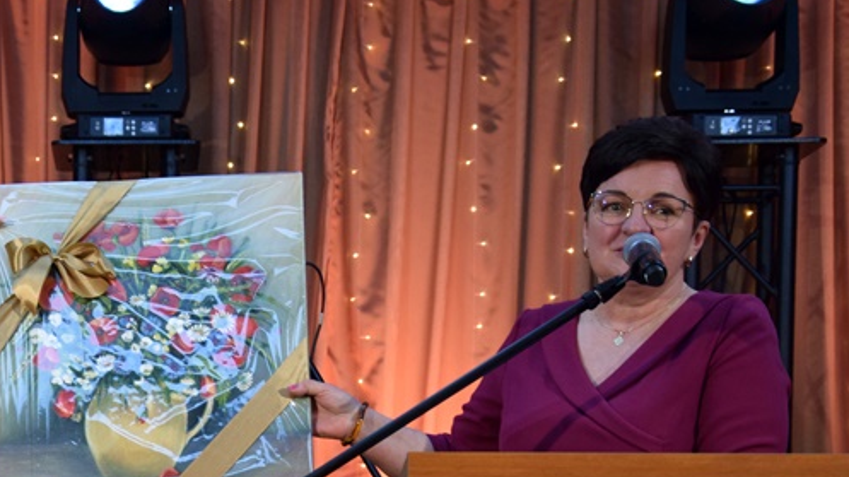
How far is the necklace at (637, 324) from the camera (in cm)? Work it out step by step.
Endpoints: (612, 332), (688, 297)
Real span ≈ 12.0 cm
Apparent span = √((688 - 612)² + (332 - 297)²) = 84 px
Focal length ≈ 2220 px
Distance = focal length · real span / apparent span = 2220 · 12.0 / 84 = 317.1 cm
